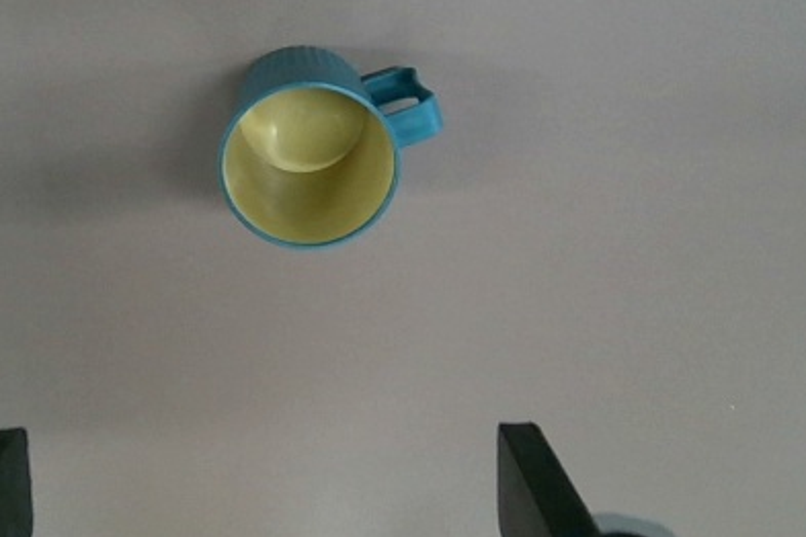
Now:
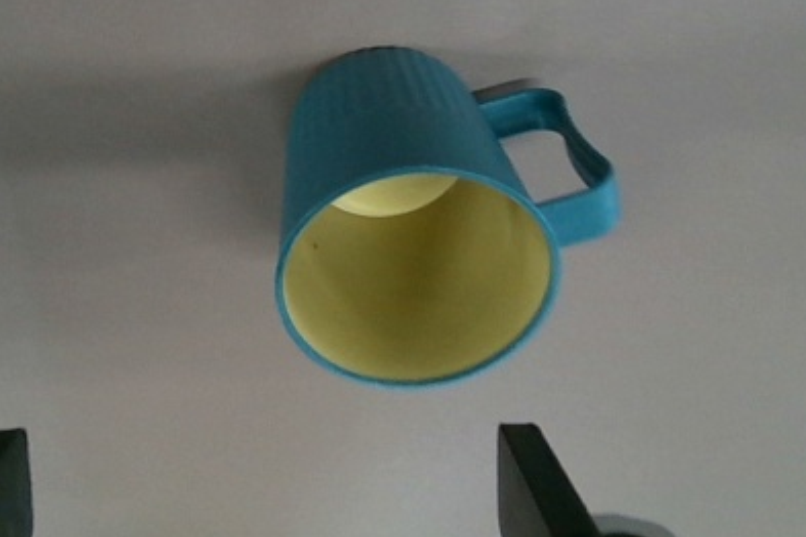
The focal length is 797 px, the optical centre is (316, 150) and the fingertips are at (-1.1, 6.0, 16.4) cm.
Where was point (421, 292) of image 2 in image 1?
[324, 204]
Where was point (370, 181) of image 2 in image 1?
[278, 98]
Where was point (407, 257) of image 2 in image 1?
[320, 188]
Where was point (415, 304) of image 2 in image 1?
[319, 210]
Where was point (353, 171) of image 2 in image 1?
[266, 88]
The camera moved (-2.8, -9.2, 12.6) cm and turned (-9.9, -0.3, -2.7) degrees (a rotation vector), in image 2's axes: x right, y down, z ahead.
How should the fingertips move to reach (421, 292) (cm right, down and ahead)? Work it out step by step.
In image 1: (324, 204)
Lens distortion: small
With the camera's turn undone = (324, 204) rotated by (9.9, 0.3, 2.7) degrees = (329, 66)
Parallax in y = 66 - 292 = -226 px
Pixels from centre = 66 - 150 = -84 px
Depth = (focal length · move down - pixels from centre · move ahead) / parallax = (797 · (-9.2) - (-84) · 12.6) / (-226) = (-7332.4 - (-1058.4)) / (-226) = -6274 / (-226) = 27.8 cm
Right of the camera = (x - centre x) · depth / focal length = (421 - 316) · 27.8 / 797 = 3.7 cm
Down from the camera = (y - centre y) · depth / focal length = (292 - 150) · 27.8 / 797 = 5.0 cm
Offset = (right, down, depth) - fingertips = (3.7, 5.0, 27.8) - (-1.1, 6.0, 16.4) = (4.8, -1.0, 11.4) cm
Between the fingers? no
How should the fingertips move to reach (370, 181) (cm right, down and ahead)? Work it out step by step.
In image 1: (278, 98)
Lens distortion: small
With the camera's turn undone = (278, 98) rotated by (9.9, 0.3, 2.7) degrees = (287, -45)
Parallax in y = -45 - 181 = -226 px
Pixels from centre = -45 - 150 = -195 px
Depth = (focal length · move down - pixels from centre · move ahead) / parallax = (797 · (-9.2) - (-195) · 12.6) / (-226) = (-7332.4 - (-2457)) / (-226) = -4875.4 / (-226) = 21.6 cm
Right of the camera = (x - centre x) · depth / focal length = (370 - 316) · 21.6 / 797 = 1.5 cm
Down from the camera = (y - centre y) · depth / focal length = (181 - 150) · 21.6 / 797 = 0.8 cm
Offset = (right, down, depth) - fingertips = (1.5, 0.8, 21.6) - (-1.1, 6.0, 16.4) = (2.6, -5.2, 5.2) cm
Between the fingers? no
